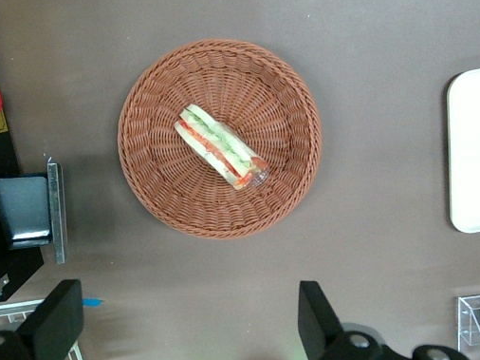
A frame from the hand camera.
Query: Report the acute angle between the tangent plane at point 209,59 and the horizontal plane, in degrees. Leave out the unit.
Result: 59
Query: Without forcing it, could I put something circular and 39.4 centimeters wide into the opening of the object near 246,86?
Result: No.
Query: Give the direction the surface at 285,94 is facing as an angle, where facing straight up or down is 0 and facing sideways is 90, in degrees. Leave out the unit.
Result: 61
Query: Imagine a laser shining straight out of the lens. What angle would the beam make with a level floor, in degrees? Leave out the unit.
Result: 73
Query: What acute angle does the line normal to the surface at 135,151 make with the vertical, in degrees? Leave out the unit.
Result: 57
